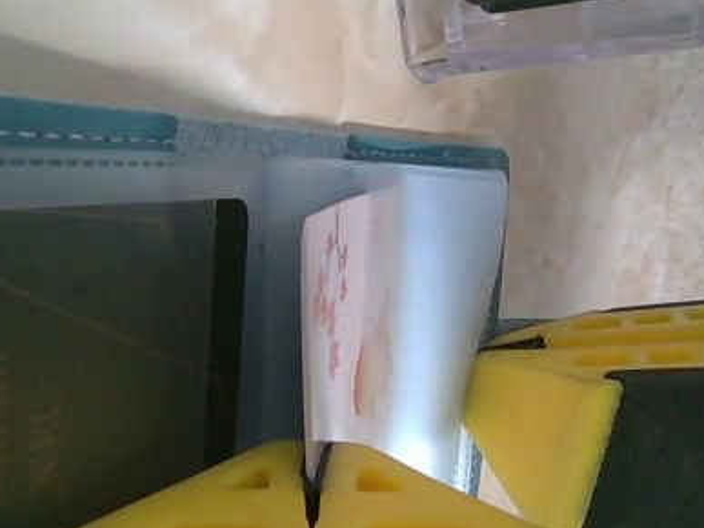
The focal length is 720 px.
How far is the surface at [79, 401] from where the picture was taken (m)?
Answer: About 0.082 m
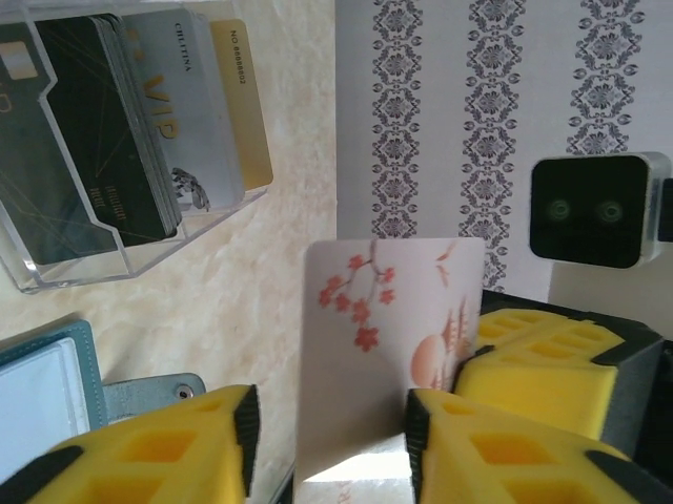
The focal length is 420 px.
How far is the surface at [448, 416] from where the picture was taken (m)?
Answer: About 0.074 m
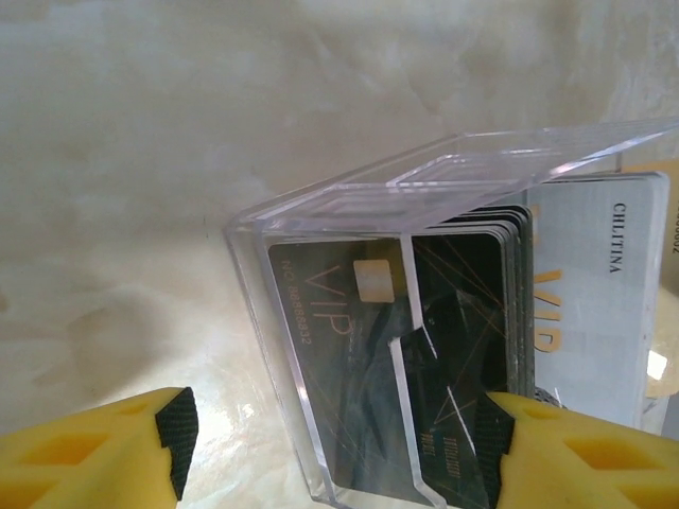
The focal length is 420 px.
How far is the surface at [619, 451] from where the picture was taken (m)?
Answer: About 0.068 m
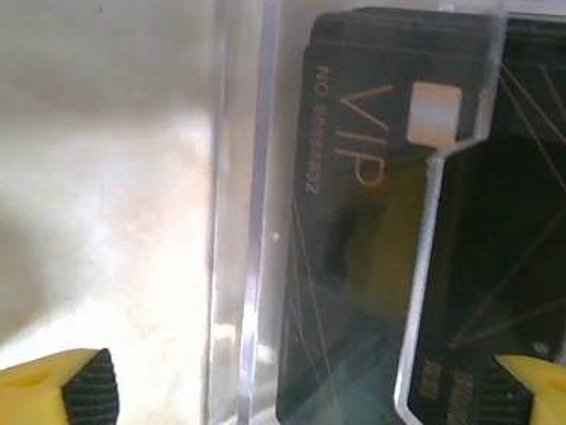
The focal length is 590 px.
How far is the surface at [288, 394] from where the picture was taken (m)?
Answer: About 0.135 m
